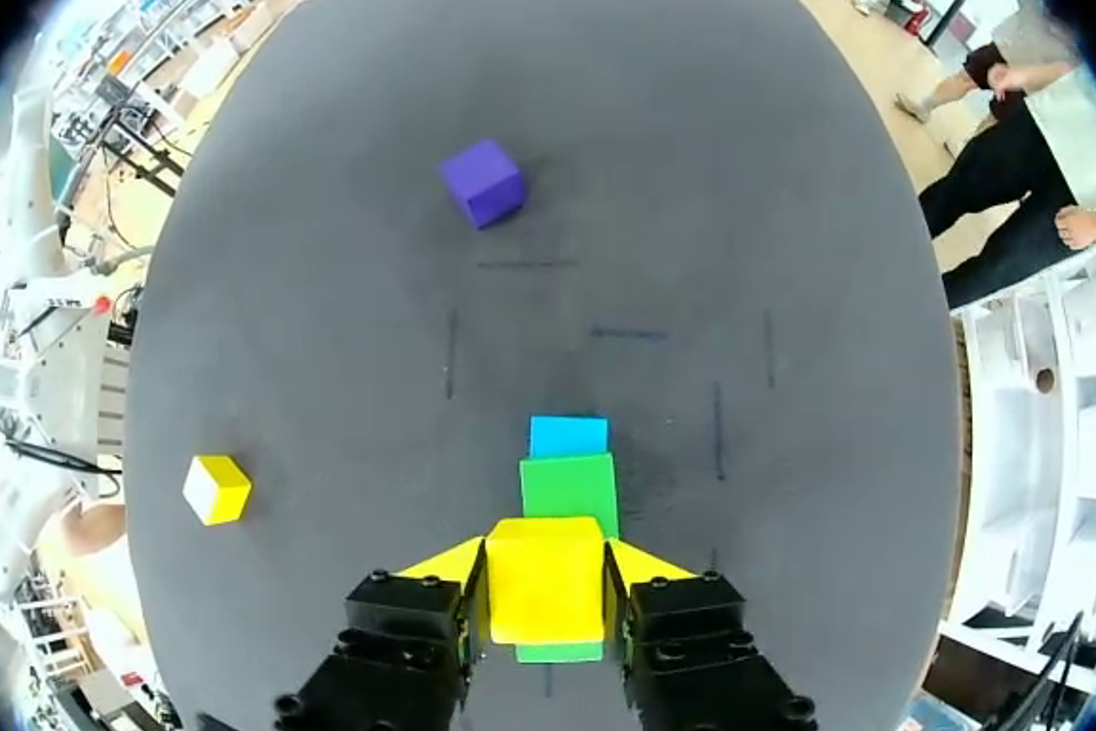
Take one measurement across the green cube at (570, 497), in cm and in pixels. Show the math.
Real span ~ 2.9 cm
Edge pixels: (523, 501), (614, 495)
Span in the image = sqrt((614 - 523)**2 + (501 - 495)**2) = 91 px
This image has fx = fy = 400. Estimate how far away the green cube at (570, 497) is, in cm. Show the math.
Distance = focal length * real span / span in the image = 400 * 2.9 / 91 = 12.7 cm
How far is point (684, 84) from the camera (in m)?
0.212
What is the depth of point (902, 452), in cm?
18.1
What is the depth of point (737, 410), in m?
0.187
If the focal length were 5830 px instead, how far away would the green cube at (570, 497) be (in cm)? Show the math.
Distance = focal length * real span / span in the image = 5830 * 2.9 / 91 = 185.8 cm
